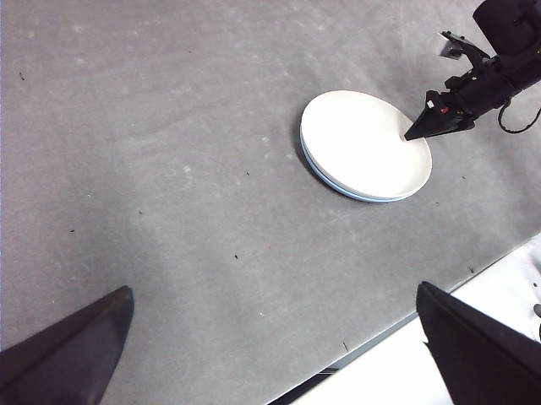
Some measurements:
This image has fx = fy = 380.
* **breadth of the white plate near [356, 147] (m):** 0.199
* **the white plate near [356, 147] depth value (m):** 0.578
